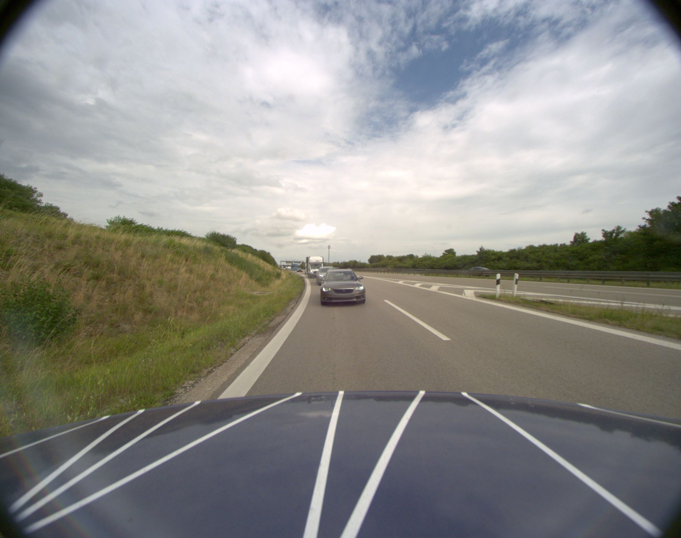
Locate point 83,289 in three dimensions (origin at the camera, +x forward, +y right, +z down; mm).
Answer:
(7030, -7584, 533)

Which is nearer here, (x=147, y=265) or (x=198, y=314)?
(x=198, y=314)

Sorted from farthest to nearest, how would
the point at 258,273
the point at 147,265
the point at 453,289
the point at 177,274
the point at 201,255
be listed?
the point at 258,273, the point at 201,255, the point at 453,289, the point at 177,274, the point at 147,265

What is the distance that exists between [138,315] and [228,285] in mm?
8185

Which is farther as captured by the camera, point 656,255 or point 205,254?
point 656,255

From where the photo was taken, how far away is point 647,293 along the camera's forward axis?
11.6m

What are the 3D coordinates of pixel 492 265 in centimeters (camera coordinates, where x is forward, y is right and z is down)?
(4672, 2939, -129)

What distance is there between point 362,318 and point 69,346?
22.9ft

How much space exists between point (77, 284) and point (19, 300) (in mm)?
2838

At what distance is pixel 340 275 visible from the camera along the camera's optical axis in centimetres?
1149

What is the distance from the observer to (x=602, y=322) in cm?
597

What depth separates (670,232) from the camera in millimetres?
25026

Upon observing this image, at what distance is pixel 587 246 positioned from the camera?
33.9m

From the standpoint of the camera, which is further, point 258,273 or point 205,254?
point 258,273

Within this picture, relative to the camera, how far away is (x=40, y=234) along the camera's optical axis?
27.7 ft

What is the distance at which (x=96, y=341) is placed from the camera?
569 centimetres

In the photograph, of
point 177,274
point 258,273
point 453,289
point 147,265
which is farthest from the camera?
point 258,273

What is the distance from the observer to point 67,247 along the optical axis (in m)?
8.31

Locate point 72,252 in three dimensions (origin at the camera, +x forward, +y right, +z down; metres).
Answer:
(8.14, -9.16, -0.66)

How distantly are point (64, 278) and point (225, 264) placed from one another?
13.6 m

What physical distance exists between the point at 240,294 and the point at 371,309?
8.55 m

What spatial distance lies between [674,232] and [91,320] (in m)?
49.7

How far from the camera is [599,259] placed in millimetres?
31897
